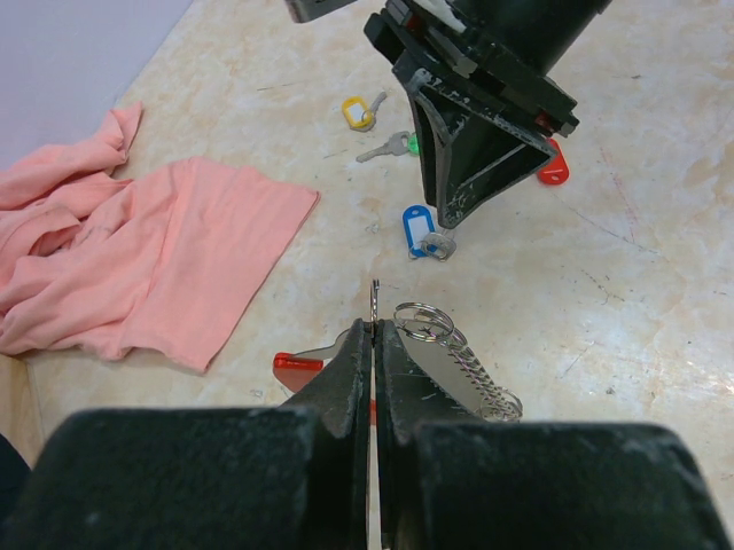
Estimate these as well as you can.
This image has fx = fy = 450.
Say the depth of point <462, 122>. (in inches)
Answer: approx. 8.3in
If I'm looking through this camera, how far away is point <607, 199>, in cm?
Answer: approx. 31.4cm
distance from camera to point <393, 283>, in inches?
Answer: approx. 13.1in
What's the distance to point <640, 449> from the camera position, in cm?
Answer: approx. 3.3cm
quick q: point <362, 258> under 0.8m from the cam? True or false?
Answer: true
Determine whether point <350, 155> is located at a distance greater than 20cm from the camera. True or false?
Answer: true
